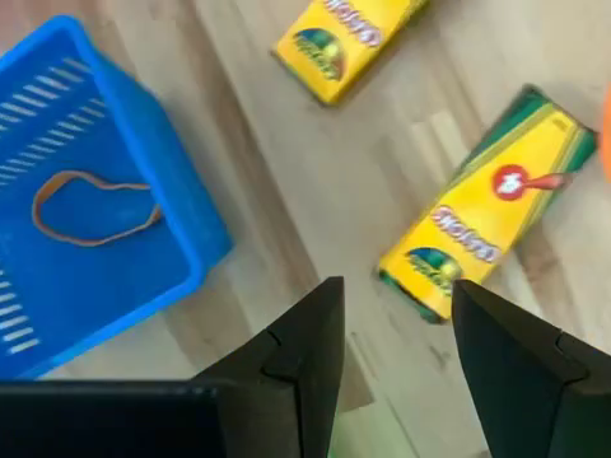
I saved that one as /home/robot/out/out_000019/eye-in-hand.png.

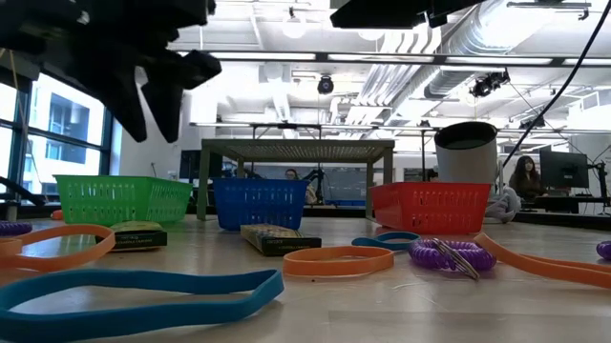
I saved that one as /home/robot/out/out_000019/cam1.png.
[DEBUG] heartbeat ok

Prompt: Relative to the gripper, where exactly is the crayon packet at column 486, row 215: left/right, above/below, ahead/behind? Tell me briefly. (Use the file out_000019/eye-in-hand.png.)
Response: Travel 0.041 m to the right, 0.004 m up and 0.067 m forward.

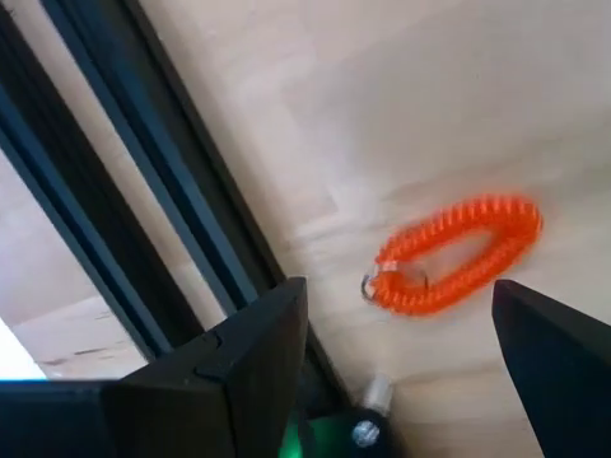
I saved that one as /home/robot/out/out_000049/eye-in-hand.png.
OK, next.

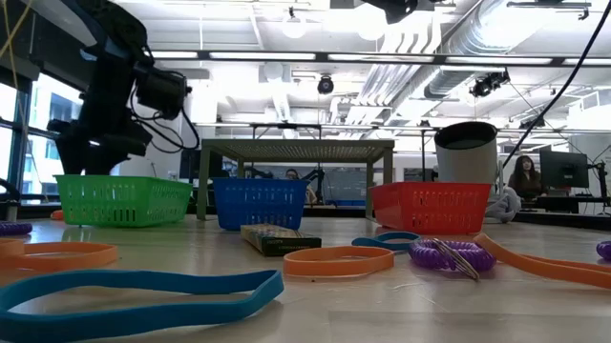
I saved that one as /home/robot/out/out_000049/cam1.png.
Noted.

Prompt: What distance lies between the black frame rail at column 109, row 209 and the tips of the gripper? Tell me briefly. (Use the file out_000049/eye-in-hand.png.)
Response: Close to 0.134 m.

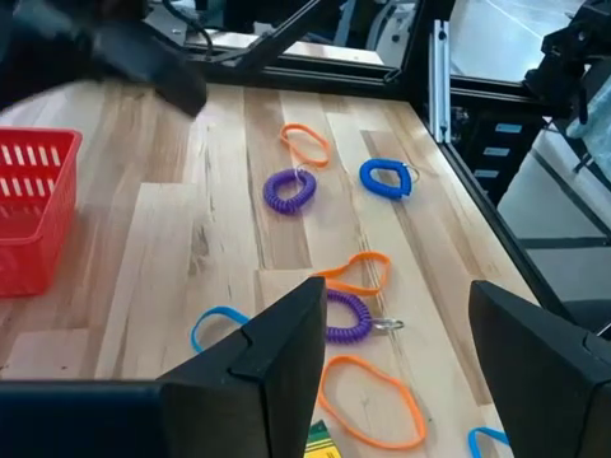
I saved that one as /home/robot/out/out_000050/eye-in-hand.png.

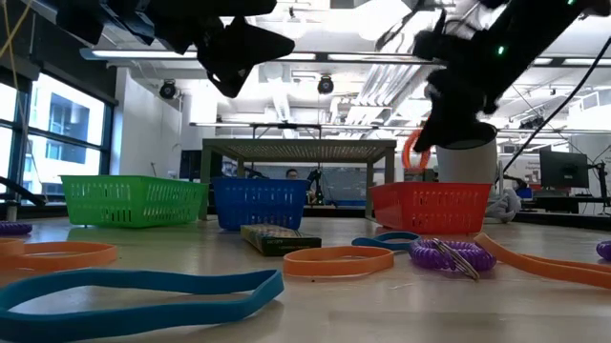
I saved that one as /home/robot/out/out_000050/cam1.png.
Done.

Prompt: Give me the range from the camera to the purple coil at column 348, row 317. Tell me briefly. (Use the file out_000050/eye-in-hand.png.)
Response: It's roughly 0.288 m from the lens.

